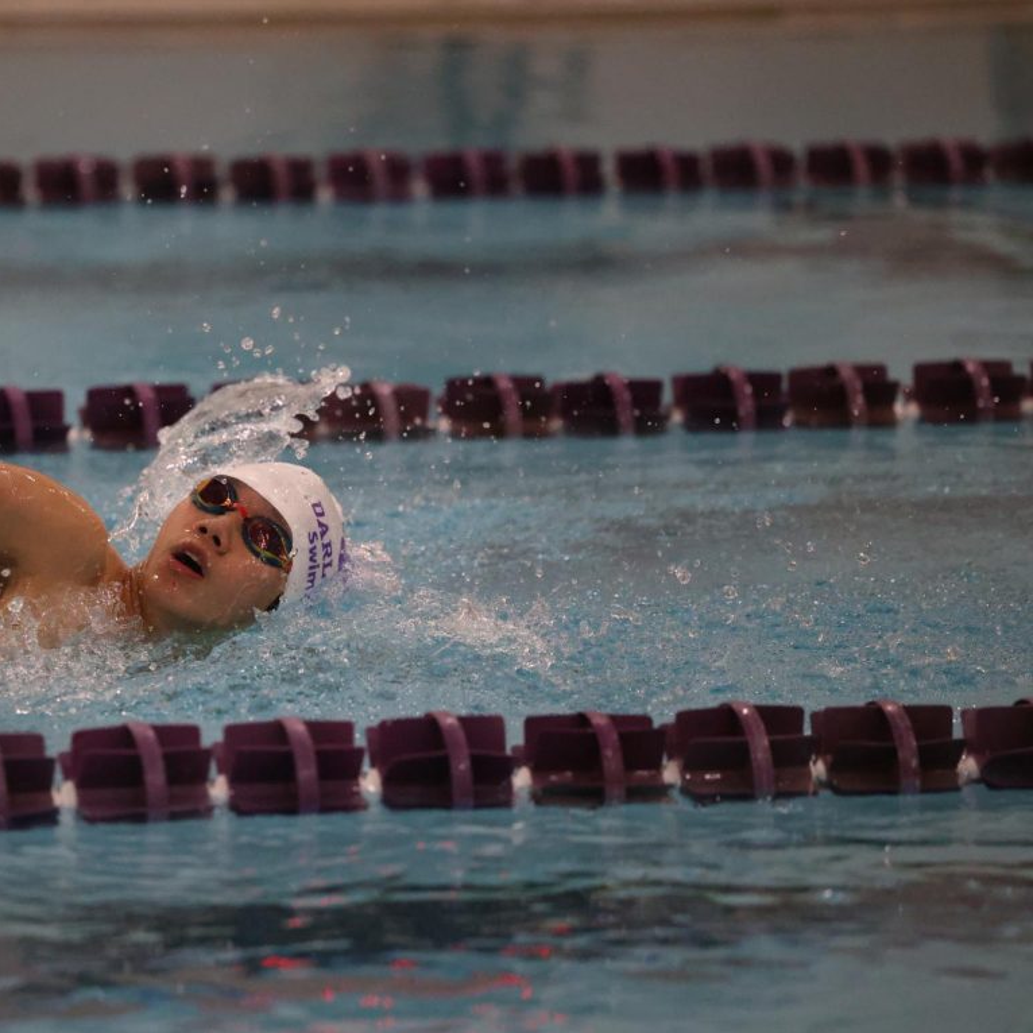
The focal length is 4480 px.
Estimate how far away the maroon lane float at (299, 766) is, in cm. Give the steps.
Endpoints: (215, 759), (365, 755)
True size: about 23.9 cm
Size in the image = sqrt((365 - 215)^2 + (759 - 755)^2) = 150 px
Distance from the camera = focal length * true size / size in the image = 4480 * 23.9 / 150 = 713.8 cm
